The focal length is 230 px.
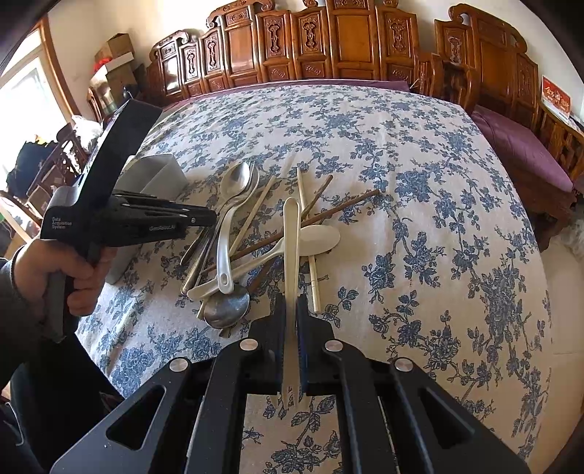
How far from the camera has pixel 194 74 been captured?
3.986ft

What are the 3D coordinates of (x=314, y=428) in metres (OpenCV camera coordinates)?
(0.017, 0.131, 0.121)

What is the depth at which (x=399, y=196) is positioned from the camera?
0.775 ft

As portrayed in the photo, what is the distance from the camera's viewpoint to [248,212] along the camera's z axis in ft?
0.846

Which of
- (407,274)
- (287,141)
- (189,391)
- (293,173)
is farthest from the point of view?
(287,141)

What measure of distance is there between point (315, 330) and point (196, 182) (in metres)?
0.310

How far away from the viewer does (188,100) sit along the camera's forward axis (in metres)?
1.265

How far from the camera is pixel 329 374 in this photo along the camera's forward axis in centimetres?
6.9

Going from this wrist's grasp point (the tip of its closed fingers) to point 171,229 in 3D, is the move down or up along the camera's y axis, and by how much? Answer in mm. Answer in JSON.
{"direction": "up", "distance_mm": 49}

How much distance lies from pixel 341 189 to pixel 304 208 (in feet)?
0.180

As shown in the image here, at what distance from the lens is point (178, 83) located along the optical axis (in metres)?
1.298

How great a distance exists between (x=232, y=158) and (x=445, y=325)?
361 millimetres

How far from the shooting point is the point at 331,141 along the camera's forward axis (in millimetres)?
327

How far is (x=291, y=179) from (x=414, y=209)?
0.156m

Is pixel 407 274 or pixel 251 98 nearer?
pixel 407 274

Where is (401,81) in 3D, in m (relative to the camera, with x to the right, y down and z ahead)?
(0.577, -0.858, 0.832)

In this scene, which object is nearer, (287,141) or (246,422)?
(246,422)

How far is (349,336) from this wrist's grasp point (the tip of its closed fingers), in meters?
0.063

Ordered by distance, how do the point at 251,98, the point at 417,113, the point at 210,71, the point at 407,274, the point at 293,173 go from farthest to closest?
the point at 210,71 → the point at 251,98 → the point at 417,113 → the point at 293,173 → the point at 407,274

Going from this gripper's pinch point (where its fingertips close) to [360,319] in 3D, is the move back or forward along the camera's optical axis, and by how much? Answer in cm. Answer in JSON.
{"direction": "forward", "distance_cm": 3.7}

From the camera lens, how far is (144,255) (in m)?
0.249

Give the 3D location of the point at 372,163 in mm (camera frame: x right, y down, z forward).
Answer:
(111, -112, 278)

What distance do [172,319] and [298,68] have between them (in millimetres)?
1390

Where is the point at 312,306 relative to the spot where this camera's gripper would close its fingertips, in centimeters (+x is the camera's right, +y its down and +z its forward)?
(1.7, 1.3, 5.2)

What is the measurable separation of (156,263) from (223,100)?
640 millimetres

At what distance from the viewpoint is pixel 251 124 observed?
421 mm

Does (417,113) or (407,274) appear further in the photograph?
(417,113)
